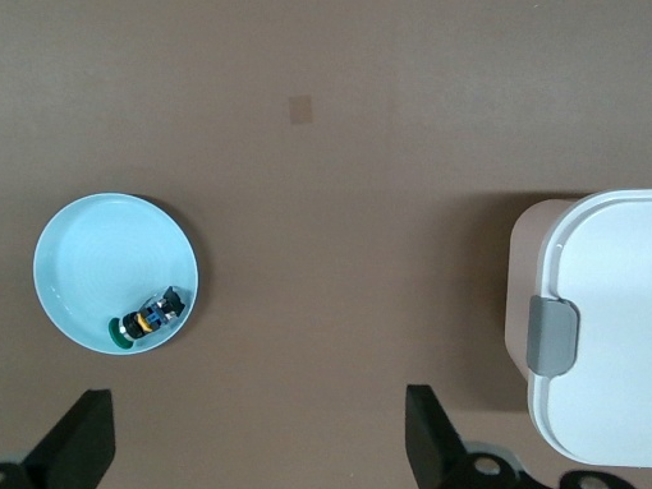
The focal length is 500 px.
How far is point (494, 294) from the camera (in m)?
0.552
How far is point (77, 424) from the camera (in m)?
0.127
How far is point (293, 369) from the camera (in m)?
0.575
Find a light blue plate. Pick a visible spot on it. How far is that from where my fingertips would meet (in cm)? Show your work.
Where the fingertips would meet: pixel (263, 396), depth ≈ 16.4 cm
Light blue plate: pixel (109, 252), depth ≈ 56.1 cm
Ahead = object depth − fingertip depth = 56.1 − 16.4 = 39.7 cm
Right of the fingertips ≈ -20.0 cm
Down from the fingertips ≈ -1.4 cm
Straight-line distance = √(ahead² + right² + down²) = √(39.7² + (-20.0)² + (-1.4)²) = 44.5 cm
